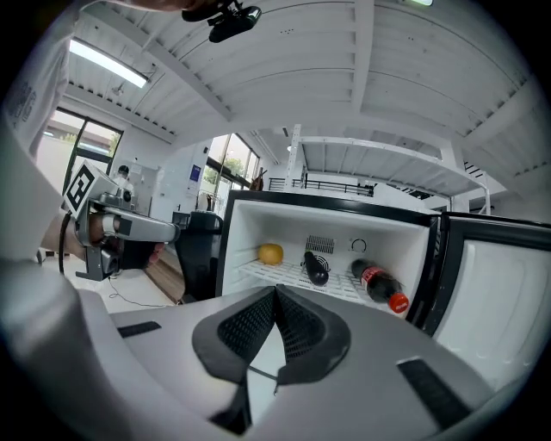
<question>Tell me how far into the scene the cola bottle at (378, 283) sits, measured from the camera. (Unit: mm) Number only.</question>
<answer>188</answer>
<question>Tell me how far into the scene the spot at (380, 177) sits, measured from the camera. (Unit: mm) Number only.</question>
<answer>1111</answer>
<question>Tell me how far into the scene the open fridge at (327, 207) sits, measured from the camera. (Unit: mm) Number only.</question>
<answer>207</answer>
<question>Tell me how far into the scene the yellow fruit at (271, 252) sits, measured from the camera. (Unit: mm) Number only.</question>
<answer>339</answer>
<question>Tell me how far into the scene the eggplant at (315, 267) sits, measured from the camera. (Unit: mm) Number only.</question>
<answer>277</answer>
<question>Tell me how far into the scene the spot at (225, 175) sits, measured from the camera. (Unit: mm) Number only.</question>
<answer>4640</answer>
